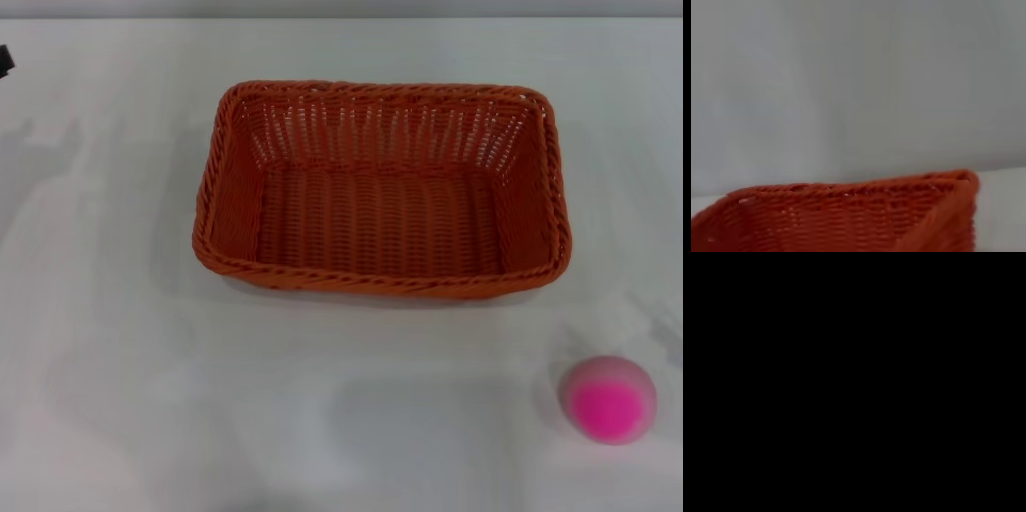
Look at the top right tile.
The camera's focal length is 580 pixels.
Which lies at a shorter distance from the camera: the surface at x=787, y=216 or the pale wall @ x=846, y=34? That would be the surface at x=787, y=216.
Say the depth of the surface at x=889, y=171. The surface at x=889, y=171 sits about 710 mm away.
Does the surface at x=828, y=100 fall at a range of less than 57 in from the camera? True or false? true
